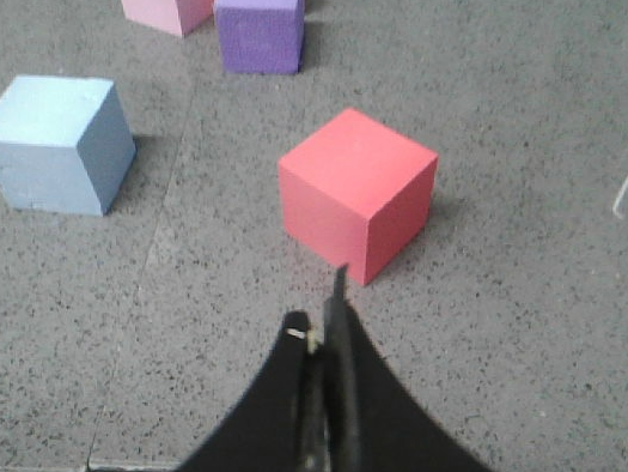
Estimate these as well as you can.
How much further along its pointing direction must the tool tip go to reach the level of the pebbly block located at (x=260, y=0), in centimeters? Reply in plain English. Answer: Measured along the approach axis, the fingertips are short of the pebbly block located at (x=260, y=0) by 35 centimeters.
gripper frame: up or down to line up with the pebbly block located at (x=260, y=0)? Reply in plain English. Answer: In the gripper frame, the vertical direction toward the pebbly block located at (x=260, y=0) is up.
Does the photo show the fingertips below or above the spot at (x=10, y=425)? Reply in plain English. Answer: In the photo, the fingertips are above the spot at (x=10, y=425).
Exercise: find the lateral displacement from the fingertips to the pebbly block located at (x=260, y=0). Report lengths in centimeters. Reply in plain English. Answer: Centering the tool tip on the pebbly block located at (x=260, y=0) calls for a sideways translation of 4 centimeters left.
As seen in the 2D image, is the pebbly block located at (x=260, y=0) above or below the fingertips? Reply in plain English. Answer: In the 2D image, the pebbly block located at (x=260, y=0) is above the fingertips.
